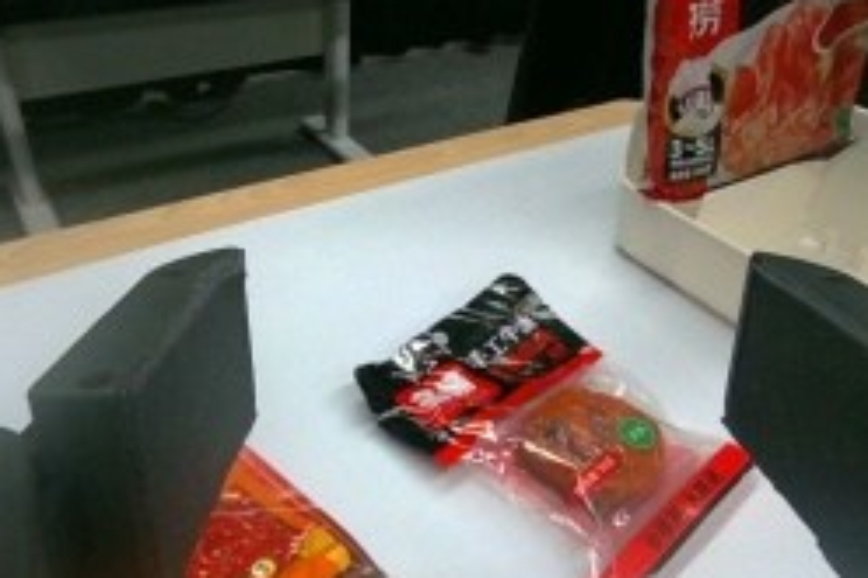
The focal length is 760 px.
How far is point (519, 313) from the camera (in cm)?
39.3
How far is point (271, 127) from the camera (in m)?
2.118
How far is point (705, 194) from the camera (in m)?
0.439
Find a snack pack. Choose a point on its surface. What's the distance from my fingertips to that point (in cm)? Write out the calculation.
Where the fingertips would meet: at (480, 300), depth ≈ 10.8 cm
Snack pack: at (495, 394), depth ≈ 35.1 cm
Ahead = object depth − fingertip depth = 35.1 − 10.8 = 24.3 cm
Right of the fingertips ≈ 1.7 cm
Down from the fingertips ≈ 3.2 cm
Straight-line distance = √(ahead² + right² + down²) = √(24.3² + 1.7² + 3.2²) = 24.6 cm
